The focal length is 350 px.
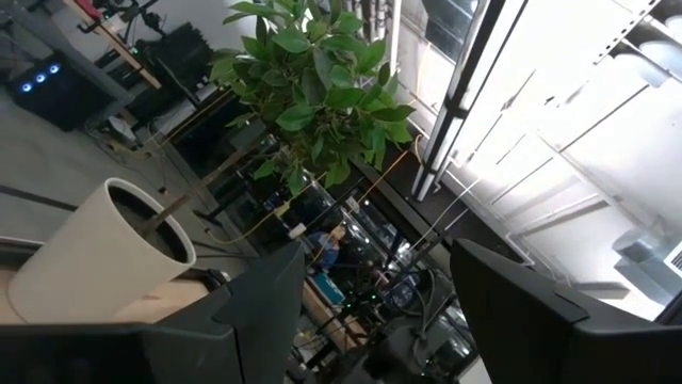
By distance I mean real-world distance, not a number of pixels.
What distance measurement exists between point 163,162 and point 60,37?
206.2cm

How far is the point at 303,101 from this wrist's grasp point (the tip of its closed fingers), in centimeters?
25.9

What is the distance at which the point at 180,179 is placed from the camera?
4867mm

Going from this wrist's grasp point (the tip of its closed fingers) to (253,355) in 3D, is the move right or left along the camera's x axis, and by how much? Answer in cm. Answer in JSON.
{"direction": "left", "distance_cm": 2.7}

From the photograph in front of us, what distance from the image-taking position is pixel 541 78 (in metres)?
2.71

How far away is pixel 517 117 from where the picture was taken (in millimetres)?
3200

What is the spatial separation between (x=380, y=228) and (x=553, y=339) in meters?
4.75

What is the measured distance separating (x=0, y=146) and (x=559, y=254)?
538.3 cm

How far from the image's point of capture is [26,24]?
9.067ft

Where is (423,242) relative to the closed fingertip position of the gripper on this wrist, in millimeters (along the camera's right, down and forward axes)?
(1106, 644, 4766)

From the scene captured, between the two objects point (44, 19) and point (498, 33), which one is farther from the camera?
point (44, 19)

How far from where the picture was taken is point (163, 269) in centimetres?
37.0

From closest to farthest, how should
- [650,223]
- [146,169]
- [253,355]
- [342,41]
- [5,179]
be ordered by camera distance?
[253,355] → [342,41] → [5,179] → [650,223] → [146,169]

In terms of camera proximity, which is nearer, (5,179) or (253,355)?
(253,355)

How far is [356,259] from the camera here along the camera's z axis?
4.54 m

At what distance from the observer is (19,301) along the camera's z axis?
0.34 m

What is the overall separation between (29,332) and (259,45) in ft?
1.12

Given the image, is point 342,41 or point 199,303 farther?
point 342,41

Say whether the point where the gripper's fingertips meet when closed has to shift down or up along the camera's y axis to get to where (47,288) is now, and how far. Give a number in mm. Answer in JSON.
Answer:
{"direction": "down", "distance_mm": 74}

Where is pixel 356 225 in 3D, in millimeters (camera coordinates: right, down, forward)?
(164, 409, 4737)

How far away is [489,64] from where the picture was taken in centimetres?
233.3

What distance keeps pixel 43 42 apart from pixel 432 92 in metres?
3.70

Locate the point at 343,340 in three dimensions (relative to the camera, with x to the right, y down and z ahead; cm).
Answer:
(-0.5, 95.5, 226.8)

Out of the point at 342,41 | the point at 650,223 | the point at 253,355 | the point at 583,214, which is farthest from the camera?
the point at 583,214

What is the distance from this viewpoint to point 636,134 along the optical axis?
2.47 m

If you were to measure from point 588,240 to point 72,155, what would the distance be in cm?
507.8

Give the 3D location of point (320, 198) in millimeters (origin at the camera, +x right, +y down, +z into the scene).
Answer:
(-338, 46, 4836)
